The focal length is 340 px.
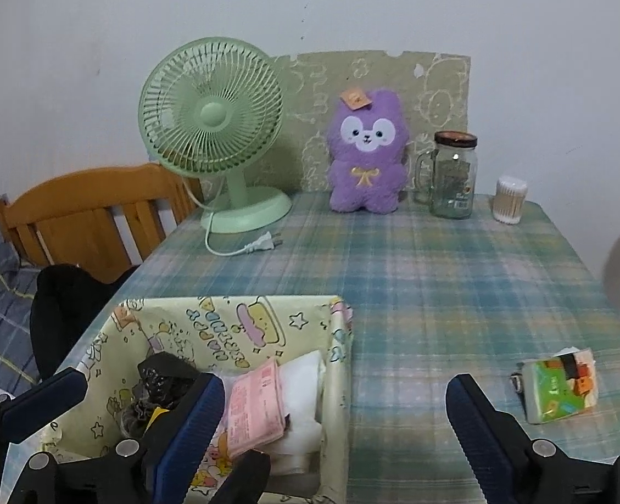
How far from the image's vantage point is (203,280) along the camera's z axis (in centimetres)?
45.4

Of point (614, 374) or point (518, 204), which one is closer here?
point (614, 374)

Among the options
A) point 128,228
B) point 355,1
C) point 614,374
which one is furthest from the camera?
point 128,228

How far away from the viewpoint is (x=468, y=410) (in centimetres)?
8.7

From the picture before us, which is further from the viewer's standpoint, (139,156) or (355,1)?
(139,156)

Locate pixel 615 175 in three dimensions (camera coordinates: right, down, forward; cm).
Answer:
(66.2, -19.6, 50.3)

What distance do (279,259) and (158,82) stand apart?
1.029 ft

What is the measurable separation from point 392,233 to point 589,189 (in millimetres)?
490

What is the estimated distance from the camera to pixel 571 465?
5.1 centimetres

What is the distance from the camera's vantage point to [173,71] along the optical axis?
395mm

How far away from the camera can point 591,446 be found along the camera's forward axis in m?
0.18

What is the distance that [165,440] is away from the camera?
7.4 centimetres

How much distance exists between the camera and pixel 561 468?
5.1 centimetres

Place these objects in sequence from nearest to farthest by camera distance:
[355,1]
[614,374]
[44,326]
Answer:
[614,374] → [355,1] → [44,326]

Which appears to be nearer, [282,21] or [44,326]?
[282,21]

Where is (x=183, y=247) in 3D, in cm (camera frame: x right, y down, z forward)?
(-21.3, -1.0, 54.6)

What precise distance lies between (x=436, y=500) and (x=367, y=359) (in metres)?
0.15

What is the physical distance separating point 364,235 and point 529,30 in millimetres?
509

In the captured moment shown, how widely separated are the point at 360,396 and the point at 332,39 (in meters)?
0.57

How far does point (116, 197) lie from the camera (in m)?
0.75

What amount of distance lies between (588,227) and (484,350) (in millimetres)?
568

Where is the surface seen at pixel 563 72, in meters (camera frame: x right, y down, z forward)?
(0.469, -0.365, 0.444)

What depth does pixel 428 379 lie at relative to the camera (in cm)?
27.8
